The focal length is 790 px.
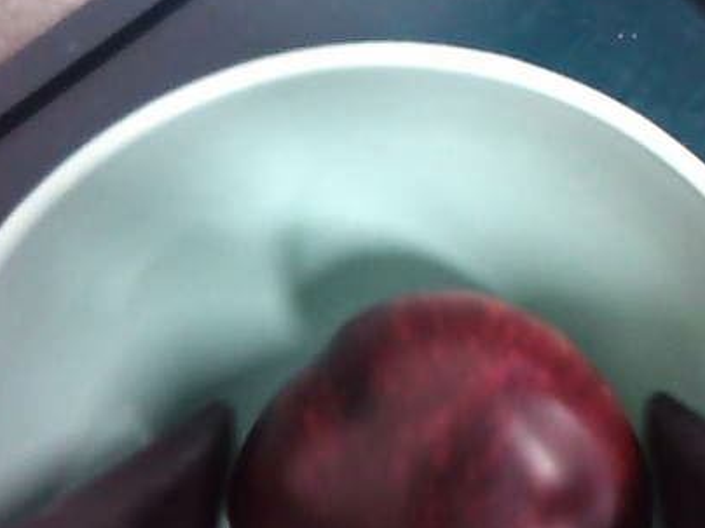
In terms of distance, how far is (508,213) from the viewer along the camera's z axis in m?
0.143

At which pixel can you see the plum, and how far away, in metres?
(438, 481), 0.091 metres

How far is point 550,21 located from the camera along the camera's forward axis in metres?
0.186

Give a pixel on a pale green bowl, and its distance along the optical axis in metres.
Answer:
(395, 159), 0.141 metres

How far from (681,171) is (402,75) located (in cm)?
4.6

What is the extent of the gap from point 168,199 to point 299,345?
4.6 cm

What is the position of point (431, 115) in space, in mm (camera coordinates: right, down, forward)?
(13, -25, 131)

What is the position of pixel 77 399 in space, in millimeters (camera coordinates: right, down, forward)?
(-42, 21, 128)

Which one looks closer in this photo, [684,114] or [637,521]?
[637,521]

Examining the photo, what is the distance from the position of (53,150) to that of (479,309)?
106 millimetres

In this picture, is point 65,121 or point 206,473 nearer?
point 206,473

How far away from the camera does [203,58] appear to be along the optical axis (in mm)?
179

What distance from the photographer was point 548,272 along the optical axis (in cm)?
14.4

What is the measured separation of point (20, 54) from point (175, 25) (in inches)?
1.27

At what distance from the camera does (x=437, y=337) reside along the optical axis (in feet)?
0.338

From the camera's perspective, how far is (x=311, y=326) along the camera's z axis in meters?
0.163

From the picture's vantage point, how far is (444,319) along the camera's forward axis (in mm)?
106

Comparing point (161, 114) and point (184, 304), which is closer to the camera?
point (161, 114)

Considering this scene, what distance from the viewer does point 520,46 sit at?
0.184 m
